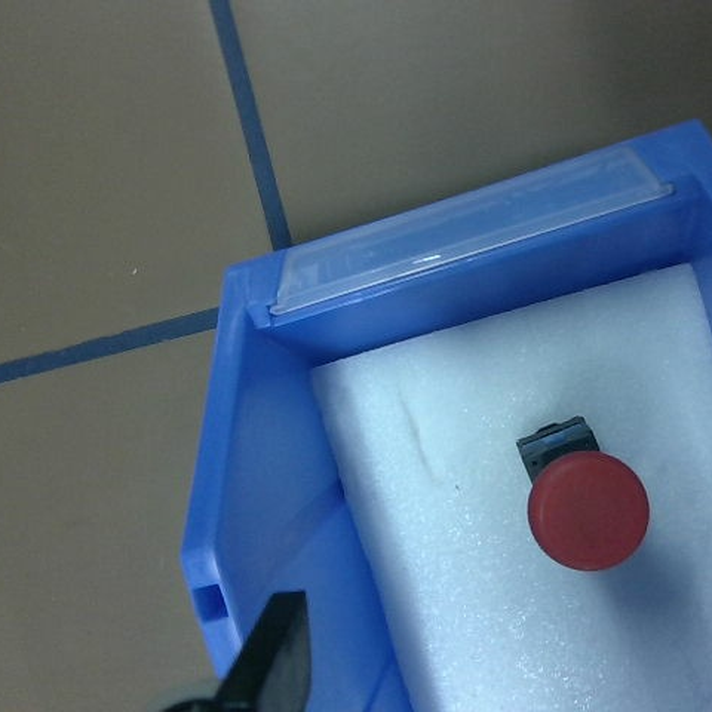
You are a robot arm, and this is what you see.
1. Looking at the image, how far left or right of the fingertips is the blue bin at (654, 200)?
Right: 5.8 cm
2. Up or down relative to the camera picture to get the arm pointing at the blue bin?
Up
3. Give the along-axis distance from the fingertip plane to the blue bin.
Around 10.5 cm
